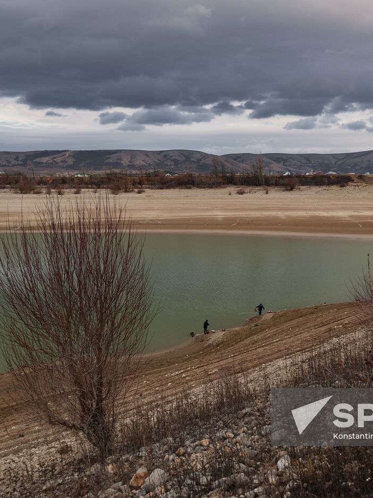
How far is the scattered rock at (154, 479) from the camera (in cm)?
555.1
